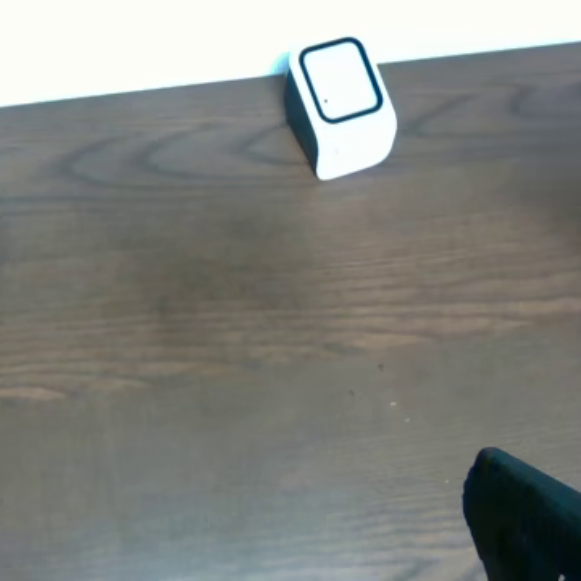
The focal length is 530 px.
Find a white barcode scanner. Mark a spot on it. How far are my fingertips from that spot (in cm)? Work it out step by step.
Where the fingertips would meet: at (208, 476), depth: about 9.5 cm
White barcode scanner: at (341, 112), depth: about 52.4 cm
Ahead = object depth - fingertip depth = 52.4 - 9.5 = 42.9 cm
Right of the fingertips: about 12.9 cm
Down from the fingertips: about -21.3 cm
Total distance = sqrt(ahead^2 + right^2 + down^2) = sqrt(42.9^2 + 12.9^2 + (-21.3)^2) = 49.6 cm
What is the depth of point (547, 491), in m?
0.077
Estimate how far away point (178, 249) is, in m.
0.537
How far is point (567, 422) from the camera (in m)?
0.468
